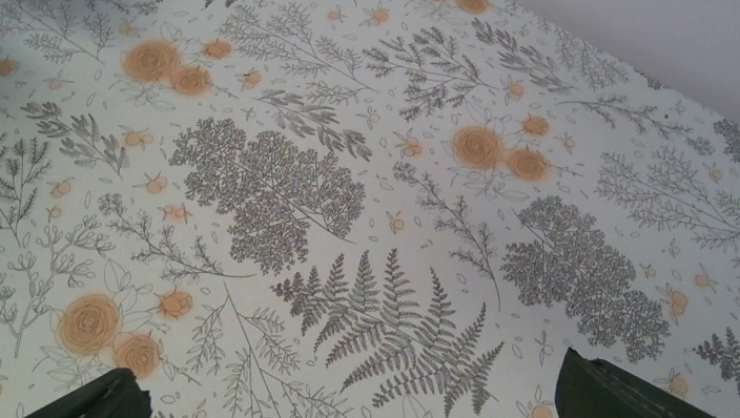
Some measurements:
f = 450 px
**Tell me how far into the scene point column 53, row 128 sits, measured from the camera. Answer in a sentence.**
It's roughly 34.2 centimetres from the lens.

**Could you estimate how far point column 129, row 414 is from the camera? Answer in a sentence.**
It's 8.5 centimetres away.

**Is point column 619, row 33 or point column 336, row 176 the nearer one? Answer in a sentence.**
Point column 336, row 176 is the nearer one.

**Work out how far point column 336, row 176 is from point column 523, row 286. Tell me briefly.**
Approximately 15.5 centimetres.

**Report the depth value at point column 323, row 276. Tell me briefly.**
30.8 centimetres or so.

